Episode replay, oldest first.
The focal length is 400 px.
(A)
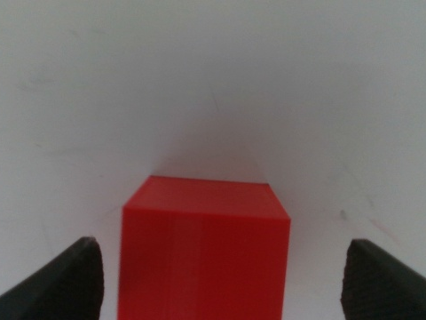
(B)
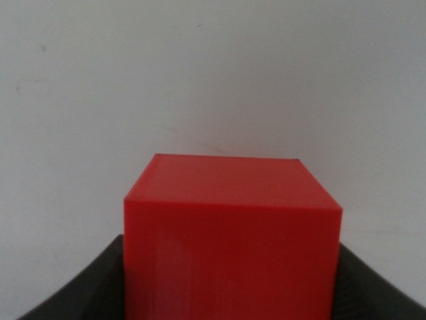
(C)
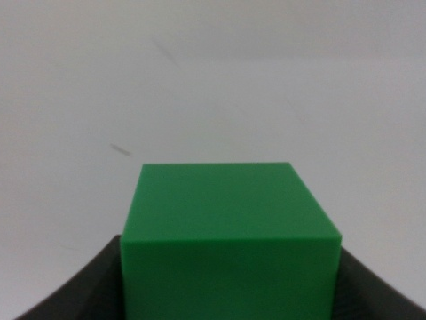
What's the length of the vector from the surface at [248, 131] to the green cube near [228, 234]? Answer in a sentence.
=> As the crow flies, the surface at [248, 131] to the green cube near [228, 234] is 5.7 in.
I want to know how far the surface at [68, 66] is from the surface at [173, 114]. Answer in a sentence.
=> The straight-line distance between the surface at [68, 66] and the surface at [173, 114] is 2.5 in.
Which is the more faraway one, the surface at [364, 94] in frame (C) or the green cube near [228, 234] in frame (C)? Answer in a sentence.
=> Of the two, the surface at [364, 94] in frame (C) and the green cube near [228, 234] in frame (C), the farther is the surface at [364, 94] in frame (C).
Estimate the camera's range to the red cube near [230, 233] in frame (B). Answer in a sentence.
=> From where the picture was taken, the red cube near [230, 233] in frame (B) is about 3.7 in away.
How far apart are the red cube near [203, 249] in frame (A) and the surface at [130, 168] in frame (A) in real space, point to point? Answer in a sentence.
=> The 3D distance between the red cube near [203, 249] in frame (A) and the surface at [130, 168] in frame (A) comes to 2.6 in.
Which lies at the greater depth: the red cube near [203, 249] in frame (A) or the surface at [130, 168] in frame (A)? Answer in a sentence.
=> Seen from the camera, of the red cube near [203, 249] in frame (A) and the surface at [130, 168] in frame (A) the further one is the surface at [130, 168] in frame (A).
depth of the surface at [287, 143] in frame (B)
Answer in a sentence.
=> Measured from the camera, the surface at [287, 143] in frame (B) is 6.5 in away.
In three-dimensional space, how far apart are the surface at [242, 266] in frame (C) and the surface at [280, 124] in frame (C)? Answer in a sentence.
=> Between the surface at [242, 266] in frame (C) and the surface at [280, 124] in frame (C), the distance is 6.0 in.
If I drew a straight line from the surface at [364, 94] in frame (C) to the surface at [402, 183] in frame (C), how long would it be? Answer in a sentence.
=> The actual distance between the surface at [364, 94] in frame (C) and the surface at [402, 183] in frame (C) is close to 2.4 in.
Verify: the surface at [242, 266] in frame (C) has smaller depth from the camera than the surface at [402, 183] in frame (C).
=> Yes.
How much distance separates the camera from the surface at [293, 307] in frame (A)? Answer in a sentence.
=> The z-distance from the camera to the surface at [293, 307] in frame (A) is 7.1 in.
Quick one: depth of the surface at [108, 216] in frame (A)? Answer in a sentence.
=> The distance between the lens and the surface at [108, 216] in frame (A) is 6.8 in.
